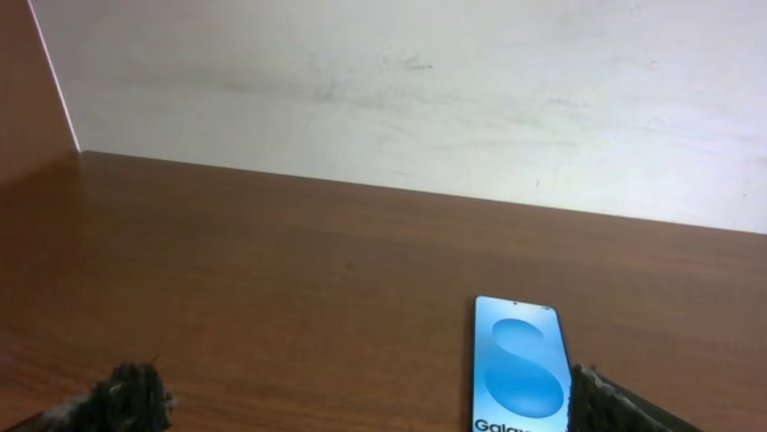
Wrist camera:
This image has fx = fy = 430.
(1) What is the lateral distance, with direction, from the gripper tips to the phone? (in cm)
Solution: 11.4 centimetres right
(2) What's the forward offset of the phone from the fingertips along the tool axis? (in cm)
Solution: around 18.2 centimetres
